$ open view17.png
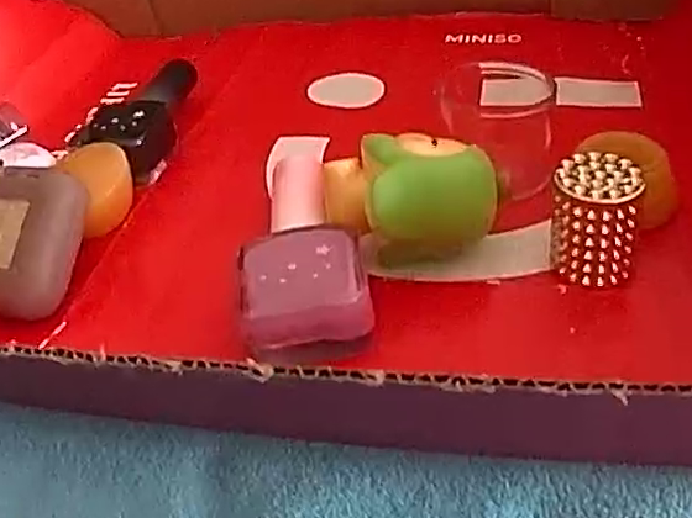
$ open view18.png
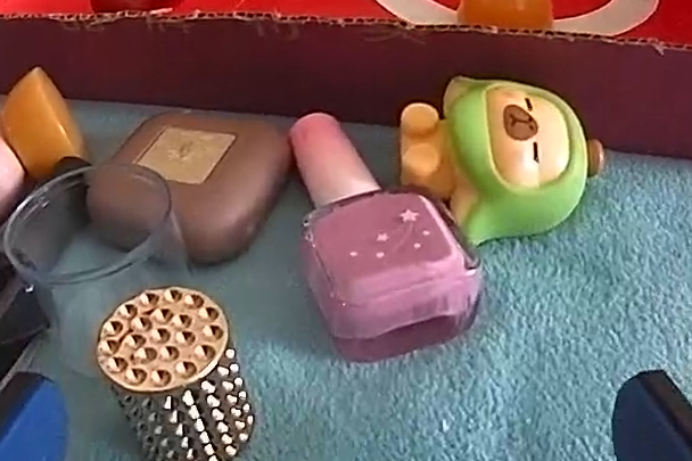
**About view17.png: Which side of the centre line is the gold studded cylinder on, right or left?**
right

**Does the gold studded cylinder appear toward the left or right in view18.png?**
left

